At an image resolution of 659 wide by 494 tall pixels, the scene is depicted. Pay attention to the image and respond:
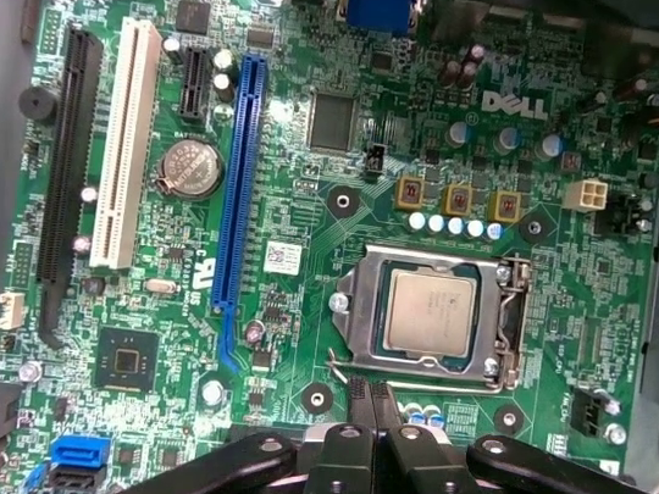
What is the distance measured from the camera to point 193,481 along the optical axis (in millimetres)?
92

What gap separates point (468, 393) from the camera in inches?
7.15

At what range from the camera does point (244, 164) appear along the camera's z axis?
0.171 meters

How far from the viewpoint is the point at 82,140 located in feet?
0.570

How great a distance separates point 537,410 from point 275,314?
4.28 inches

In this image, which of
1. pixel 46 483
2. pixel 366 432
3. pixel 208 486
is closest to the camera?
pixel 208 486

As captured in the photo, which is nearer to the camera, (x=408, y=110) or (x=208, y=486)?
(x=208, y=486)

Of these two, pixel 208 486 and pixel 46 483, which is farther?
pixel 46 483

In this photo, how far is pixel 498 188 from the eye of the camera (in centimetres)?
18.5

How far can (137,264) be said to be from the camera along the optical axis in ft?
0.594

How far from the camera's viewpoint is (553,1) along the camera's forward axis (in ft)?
0.438

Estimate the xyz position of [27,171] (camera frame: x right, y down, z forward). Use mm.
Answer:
(-110, -28, 179)

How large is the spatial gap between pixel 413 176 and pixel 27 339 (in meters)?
0.153

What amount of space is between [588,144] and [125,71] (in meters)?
0.174

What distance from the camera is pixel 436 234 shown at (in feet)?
0.603

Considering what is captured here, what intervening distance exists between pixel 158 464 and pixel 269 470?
102mm

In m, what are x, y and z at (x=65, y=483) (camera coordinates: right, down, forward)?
(-0.094, 0.084, 0.174)
